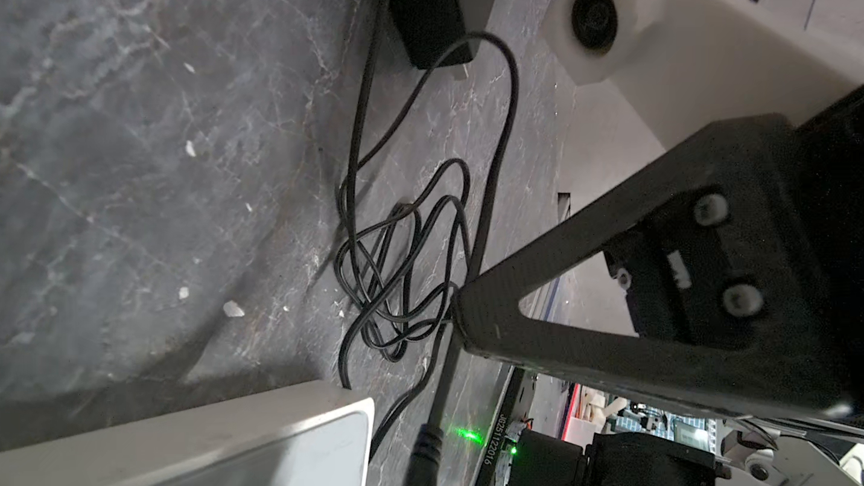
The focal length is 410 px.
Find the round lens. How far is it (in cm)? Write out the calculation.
Pixel: (590, 11)
Endpoints: (571, 19), (617, 19)
Span in pixels = 617 - 571 = 46 px
True span ≈ 1.4 cm
Distance from the camera = focal length * true span / span in pixels = 410 * 1.4 / 46 = 12.5 cm
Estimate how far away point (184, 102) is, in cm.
8.9
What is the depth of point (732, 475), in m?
0.273
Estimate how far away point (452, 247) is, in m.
0.221
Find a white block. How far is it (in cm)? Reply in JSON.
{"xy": [686, 31], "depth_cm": 11.8}
